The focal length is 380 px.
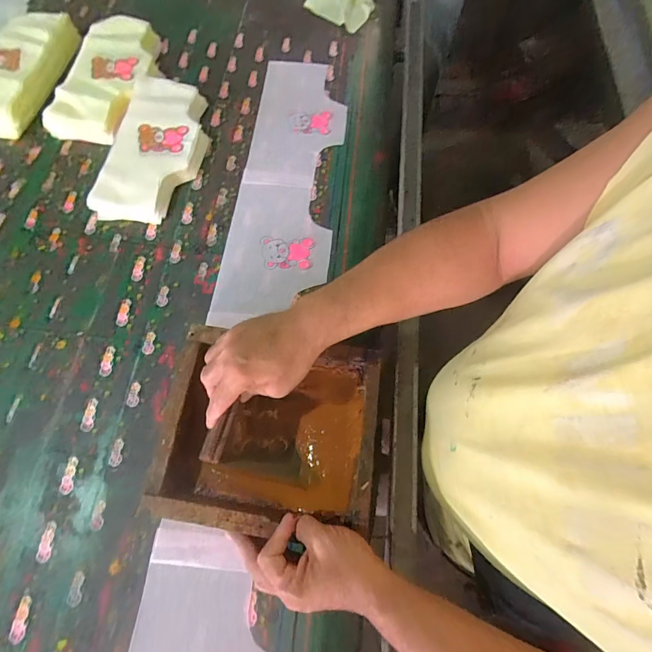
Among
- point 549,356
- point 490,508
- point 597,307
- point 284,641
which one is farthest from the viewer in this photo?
point 284,641

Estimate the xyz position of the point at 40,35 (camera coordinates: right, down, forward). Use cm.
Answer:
(-56.9, -57.8, 76.6)

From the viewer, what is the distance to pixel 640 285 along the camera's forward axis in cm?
24.1

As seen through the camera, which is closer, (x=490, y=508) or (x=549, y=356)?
(x=549, y=356)

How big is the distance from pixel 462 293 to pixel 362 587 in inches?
12.45

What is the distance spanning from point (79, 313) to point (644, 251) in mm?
665

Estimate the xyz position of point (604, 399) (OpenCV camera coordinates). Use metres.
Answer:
(0.187, 0.049, 0.256)

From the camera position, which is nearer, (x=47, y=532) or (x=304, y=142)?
(x=47, y=532)

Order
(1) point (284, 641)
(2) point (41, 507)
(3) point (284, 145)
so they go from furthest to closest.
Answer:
1. (3) point (284, 145)
2. (2) point (41, 507)
3. (1) point (284, 641)

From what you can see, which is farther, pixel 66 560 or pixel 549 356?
pixel 66 560

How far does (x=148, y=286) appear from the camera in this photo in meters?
0.60

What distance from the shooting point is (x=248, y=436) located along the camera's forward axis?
20.18 inches

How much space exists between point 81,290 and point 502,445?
2.001ft

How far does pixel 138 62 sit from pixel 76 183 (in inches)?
10.95

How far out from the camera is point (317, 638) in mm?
436

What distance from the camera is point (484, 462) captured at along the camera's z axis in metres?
0.35

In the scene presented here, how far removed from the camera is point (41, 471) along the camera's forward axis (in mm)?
492

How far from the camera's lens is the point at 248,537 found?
1.401ft

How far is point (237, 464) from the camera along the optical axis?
498mm

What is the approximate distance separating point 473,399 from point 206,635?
1.286ft

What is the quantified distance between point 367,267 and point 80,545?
0.47 meters

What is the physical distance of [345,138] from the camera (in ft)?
2.39

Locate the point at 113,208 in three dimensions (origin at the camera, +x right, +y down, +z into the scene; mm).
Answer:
(-348, -192, 630)
